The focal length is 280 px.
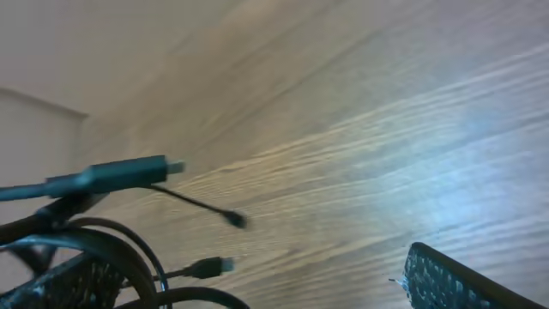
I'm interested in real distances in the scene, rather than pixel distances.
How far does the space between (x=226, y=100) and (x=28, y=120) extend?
76.8cm

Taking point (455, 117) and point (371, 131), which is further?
point (371, 131)

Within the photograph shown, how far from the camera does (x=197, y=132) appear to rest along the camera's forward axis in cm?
59.6

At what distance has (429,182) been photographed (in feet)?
1.062

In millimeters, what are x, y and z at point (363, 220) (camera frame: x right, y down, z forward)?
(118, 87, 358)

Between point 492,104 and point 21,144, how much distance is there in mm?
1170

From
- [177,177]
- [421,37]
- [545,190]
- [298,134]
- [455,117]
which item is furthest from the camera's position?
[177,177]

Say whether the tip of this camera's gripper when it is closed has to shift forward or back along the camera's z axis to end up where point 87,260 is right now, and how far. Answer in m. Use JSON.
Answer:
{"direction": "back", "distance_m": 0.019}

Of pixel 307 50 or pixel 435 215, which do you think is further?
pixel 307 50

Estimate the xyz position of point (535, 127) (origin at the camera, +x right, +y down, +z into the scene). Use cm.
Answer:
(26.8, -2.6, 28.0)

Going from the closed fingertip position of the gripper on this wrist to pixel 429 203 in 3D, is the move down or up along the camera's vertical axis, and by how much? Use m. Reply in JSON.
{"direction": "down", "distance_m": 0.024}

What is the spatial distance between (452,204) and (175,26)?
674mm

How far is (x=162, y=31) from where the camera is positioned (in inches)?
26.77

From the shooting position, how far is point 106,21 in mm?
638

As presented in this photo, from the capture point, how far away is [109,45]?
2.304ft

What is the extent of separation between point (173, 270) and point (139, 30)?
0.559 meters

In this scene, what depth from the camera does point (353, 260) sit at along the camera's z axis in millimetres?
353

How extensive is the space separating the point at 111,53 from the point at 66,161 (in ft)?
1.508

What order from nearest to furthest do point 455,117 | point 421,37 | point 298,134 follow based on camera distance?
1. point 455,117
2. point 421,37
3. point 298,134

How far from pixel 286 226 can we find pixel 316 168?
98mm

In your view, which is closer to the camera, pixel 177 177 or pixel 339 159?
pixel 339 159

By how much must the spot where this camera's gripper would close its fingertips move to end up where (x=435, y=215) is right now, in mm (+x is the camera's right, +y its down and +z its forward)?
(185, 35, 218)

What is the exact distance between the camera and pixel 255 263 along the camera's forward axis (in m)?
0.438

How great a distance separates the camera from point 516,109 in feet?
0.957

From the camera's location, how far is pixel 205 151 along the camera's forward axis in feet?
1.860

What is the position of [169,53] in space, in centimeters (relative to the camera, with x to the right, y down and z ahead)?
(-27.5, -26.7, 74.3)

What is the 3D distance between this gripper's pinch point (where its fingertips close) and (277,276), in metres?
0.349
